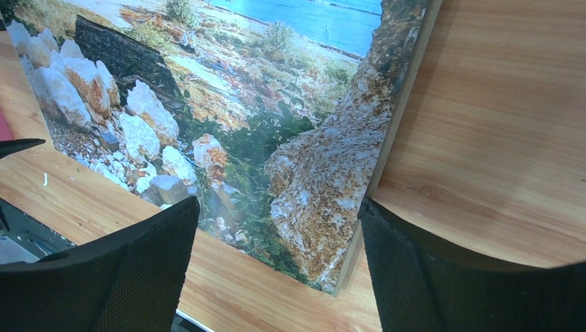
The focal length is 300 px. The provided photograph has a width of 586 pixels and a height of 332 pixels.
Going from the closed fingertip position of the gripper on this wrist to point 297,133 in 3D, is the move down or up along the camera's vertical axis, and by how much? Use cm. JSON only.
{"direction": "up", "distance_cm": 3.6}

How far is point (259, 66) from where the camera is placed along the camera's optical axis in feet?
0.48

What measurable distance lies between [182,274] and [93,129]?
0.597 ft

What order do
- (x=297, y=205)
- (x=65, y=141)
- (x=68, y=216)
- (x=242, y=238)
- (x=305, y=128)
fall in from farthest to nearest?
1. (x=68, y=216)
2. (x=65, y=141)
3. (x=242, y=238)
4. (x=297, y=205)
5. (x=305, y=128)

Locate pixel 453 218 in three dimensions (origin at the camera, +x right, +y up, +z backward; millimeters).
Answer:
(78, -26, -140)

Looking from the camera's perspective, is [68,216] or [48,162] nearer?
[48,162]

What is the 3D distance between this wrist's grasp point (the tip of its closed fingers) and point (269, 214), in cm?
4.4

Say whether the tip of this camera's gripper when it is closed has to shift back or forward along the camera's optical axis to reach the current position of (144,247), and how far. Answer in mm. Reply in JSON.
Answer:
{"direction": "back", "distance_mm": 55}

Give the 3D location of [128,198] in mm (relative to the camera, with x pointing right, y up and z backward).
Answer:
(-154, -33, -281)

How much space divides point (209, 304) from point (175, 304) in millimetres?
206

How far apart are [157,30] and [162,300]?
14.0 centimetres

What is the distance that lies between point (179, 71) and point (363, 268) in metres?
0.16

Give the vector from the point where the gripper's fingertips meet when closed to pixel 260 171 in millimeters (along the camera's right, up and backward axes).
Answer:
(-12, 15, -28)

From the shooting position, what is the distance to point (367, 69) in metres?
0.12

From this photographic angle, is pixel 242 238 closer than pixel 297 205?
No

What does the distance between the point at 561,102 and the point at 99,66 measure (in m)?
0.25

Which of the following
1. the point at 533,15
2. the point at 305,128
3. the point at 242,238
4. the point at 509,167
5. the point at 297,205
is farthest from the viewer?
the point at 242,238

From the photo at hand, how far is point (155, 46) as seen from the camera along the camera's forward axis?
6.74 inches

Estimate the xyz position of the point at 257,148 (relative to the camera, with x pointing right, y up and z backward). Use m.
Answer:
(-0.019, 0.009, -0.170)

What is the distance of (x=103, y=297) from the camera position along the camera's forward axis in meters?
0.07

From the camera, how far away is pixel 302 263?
0.20 m

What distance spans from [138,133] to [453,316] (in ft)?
0.72

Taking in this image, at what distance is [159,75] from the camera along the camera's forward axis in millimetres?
180

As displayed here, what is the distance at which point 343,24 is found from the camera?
12.0 cm

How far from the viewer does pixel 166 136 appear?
0.668 ft

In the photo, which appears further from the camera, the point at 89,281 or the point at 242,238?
the point at 242,238

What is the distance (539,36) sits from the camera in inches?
3.83
